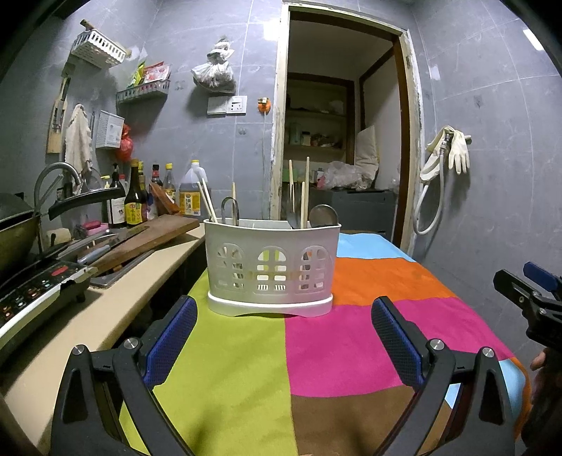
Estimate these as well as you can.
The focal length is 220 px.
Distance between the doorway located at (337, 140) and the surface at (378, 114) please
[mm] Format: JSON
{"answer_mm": 628}
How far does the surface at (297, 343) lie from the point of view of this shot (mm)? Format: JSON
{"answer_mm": 233}
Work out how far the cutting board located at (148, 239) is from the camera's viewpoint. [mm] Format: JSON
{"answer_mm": 481}
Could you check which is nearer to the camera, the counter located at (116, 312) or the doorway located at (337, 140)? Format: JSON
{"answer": "counter"}
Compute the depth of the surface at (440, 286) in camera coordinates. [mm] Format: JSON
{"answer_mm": 354}
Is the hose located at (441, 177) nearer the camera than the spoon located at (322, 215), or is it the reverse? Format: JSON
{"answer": "spoon"}
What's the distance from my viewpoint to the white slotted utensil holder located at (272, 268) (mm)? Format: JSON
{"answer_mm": 267}
